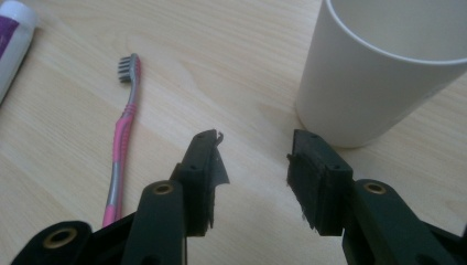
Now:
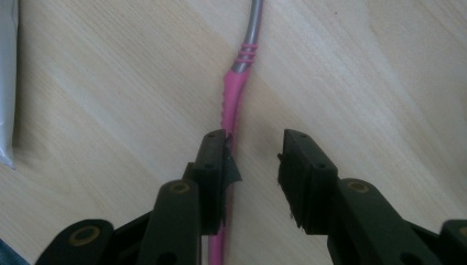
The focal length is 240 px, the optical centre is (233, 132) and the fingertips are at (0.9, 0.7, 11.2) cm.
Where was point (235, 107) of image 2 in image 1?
[122, 136]
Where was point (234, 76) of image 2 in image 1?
[122, 122]
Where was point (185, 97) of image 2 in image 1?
[94, 145]
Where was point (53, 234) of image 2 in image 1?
out of view
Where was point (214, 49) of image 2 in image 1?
[112, 114]
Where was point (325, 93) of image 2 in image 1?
[181, 123]
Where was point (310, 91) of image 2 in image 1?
[172, 124]
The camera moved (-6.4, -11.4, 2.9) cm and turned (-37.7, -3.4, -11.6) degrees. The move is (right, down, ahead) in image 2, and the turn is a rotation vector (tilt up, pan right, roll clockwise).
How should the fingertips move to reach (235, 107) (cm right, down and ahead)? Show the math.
Match in image 1: (122, 136)
Lens distortion: small
Corrected for the turn = (122, 136) rotated by (37.7, 3.4, 11.6) degrees = (132, -74)
Disparity in y = -74 - 107 = -181 px
Pixels from centre = -74 - 132 = -206 px
Depth = (focal length * move down - pixels from centre * move ahead) / disparity = (240 * (-11.4) - (-206) * 2.9) / (-181) = (-2736 - (-597.4)) / (-181) = -2138.6 / (-181) = 11.8 cm
Right of the camera = (x - centre x) * depth / focal length = (235 - 233) * 11.8 / 240 = 0.1 cm
Down from the camera = (y - centre y) * depth / focal length = (107 - 132) * 11.8 / 240 = -1.2 cm
From the fingertips = (right, down, depth) - fingertips = (0.1, -1.2, 11.8) - (0.9, 0.7, 11.2) = (-0.8, -1.9, 0.6) cm
Between the fingers? maybe
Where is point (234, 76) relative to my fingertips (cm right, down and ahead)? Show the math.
Match in image 1: (122, 122)
Lens distortion: small
Corrected for the turn = (122, 122) rotated by (37.7, 3.4, 11.6) degrees = (130, -98)
Disparity in y = -98 - 76 = -174 px
Pixels from centre = -98 - 132 = -230 px
Depth = (focal length * move down - pixels from centre * move ahead) / disparity = (240 * (-11.4) - (-230) * 2.9) / (-174) = (-2736 - (-667)) / (-174) = -2069 / (-174) = 11.9 cm
Right of the camera = (x - centre x) * depth / focal length = (234 - 233) * 11.9 / 240 = 0.0 cm
Down from the camera = (y - centre y) * depth / focal length = (76 - 132) * 11.9 / 240 = -2.8 cm
From the fingertips = (right, down, depth) - fingertips = (0.0, -2.8, 11.9) - (0.9, 0.7, 11.2) = (-0.9, -3.5, 0.7) cm
Between the fingers? no
